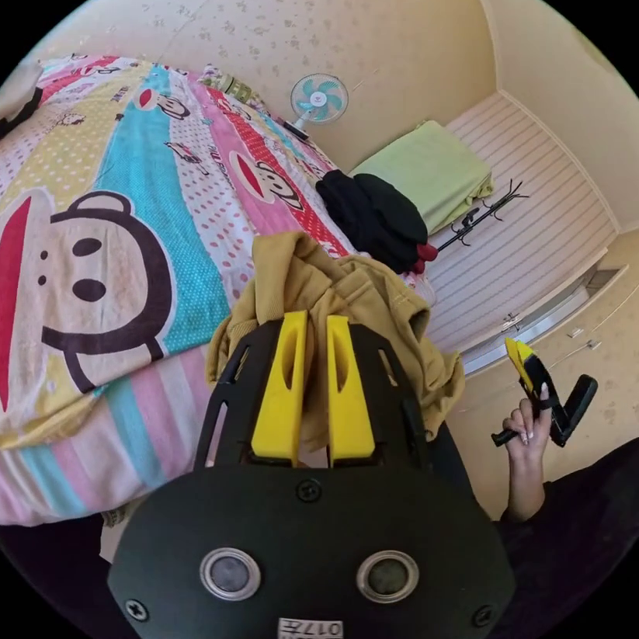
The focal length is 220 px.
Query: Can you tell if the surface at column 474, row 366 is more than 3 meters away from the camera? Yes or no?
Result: no
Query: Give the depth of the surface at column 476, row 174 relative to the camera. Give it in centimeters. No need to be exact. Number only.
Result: 157
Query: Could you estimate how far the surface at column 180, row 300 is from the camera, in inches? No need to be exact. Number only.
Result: 6
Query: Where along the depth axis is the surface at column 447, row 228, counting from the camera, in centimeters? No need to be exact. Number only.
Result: 204
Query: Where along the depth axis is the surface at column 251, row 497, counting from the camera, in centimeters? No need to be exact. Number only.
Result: 4
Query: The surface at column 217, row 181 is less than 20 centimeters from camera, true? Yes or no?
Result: no
